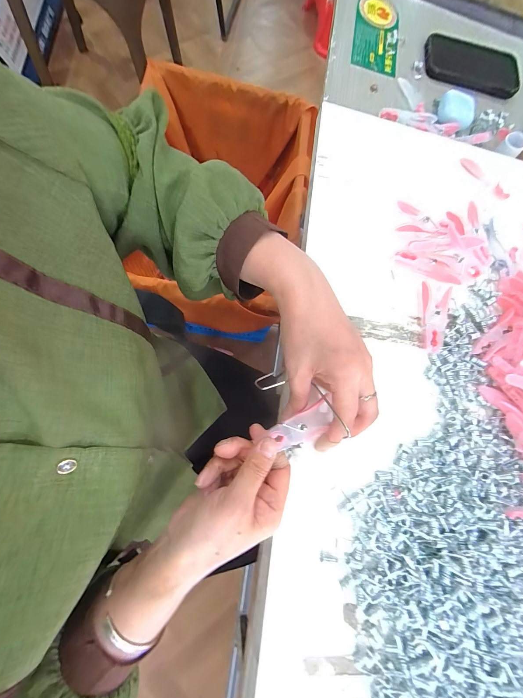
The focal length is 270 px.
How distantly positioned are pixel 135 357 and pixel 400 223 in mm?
317

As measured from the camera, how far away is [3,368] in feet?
0.477

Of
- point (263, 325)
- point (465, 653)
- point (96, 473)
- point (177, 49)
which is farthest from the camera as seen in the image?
point (177, 49)

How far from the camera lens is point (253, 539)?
0.192 metres

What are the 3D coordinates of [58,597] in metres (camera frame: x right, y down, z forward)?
(-0.118, 0.145, 0.150)

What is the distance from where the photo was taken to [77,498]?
0.179m

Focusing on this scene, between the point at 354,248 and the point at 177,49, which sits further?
the point at 177,49

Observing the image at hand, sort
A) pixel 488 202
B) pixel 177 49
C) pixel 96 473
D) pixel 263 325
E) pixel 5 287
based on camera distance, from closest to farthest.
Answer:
pixel 5 287 < pixel 96 473 < pixel 488 202 < pixel 263 325 < pixel 177 49

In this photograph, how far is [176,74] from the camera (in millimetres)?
786

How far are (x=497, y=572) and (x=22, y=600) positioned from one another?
14.25 inches

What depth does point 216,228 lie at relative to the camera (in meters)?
0.224

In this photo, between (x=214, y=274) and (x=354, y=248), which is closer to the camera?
(x=214, y=274)

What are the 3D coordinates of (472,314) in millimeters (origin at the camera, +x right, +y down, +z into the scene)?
(240, -38, 310)

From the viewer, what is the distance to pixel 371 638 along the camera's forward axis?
0.225 meters

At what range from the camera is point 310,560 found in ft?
0.793

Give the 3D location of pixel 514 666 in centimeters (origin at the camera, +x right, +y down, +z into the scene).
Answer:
(21.3, 26.8, 21.8)

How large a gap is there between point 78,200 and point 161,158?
0.293 feet

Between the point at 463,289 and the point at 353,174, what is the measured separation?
0.185m

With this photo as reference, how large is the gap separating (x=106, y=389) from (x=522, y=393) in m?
0.390

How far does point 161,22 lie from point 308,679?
189.4 centimetres

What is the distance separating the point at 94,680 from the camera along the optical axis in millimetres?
172

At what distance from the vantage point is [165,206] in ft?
0.786

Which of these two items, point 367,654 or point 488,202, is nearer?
point 367,654
